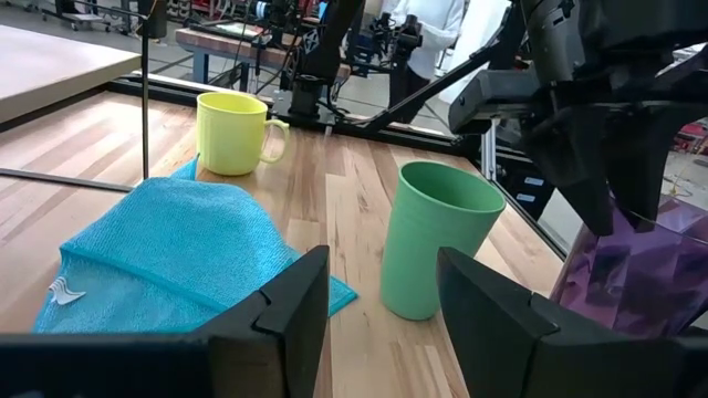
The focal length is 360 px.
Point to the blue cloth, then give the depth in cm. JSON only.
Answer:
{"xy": [166, 260], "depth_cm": 28.0}

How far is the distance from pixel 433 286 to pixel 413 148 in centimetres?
51.1

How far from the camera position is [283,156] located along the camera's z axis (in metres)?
0.569

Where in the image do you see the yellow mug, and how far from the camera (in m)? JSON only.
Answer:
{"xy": [231, 132], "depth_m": 0.436}

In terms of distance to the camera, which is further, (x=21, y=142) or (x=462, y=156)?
(x=462, y=156)

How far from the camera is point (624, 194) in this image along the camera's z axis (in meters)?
0.217

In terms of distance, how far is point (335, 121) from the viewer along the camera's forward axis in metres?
0.732

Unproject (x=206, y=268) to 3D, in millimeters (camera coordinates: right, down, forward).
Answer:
(-116, 51, 276)

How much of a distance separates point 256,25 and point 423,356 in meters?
2.172

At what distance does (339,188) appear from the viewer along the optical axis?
1.693 ft

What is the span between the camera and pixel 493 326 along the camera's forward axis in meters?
0.072

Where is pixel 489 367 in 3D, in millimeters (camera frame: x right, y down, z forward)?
(28, 34, 74)

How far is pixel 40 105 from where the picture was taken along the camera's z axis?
0.213m

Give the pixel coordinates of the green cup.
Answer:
(430, 254)

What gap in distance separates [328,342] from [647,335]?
0.217 meters

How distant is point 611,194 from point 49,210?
46.6cm

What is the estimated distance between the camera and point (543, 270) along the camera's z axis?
0.441 m

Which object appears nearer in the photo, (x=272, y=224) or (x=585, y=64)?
(x=585, y=64)

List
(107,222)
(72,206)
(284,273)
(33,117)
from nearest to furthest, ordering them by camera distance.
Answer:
(284,273) → (107,222) → (72,206) → (33,117)

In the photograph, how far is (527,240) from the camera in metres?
0.502
